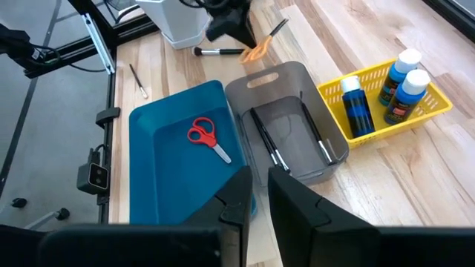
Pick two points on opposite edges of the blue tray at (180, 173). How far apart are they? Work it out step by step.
Actual size ≈ 19.7 cm
Edges: (130, 172), (238, 138)
Size in the image = √((238 - 130)² + (172 - 138)²) = 113 px
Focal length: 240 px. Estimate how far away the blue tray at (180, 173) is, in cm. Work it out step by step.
Distance = focal length · actual size / size in the image = 240 · 19.7 / 113 = 41.8 cm
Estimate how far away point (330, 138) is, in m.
0.379
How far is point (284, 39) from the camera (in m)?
0.547
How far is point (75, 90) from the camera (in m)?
2.093
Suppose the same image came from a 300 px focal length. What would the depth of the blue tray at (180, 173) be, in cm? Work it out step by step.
Distance = focal length · actual size / size in the image = 300 · 19.7 / 113 = 52.3 cm
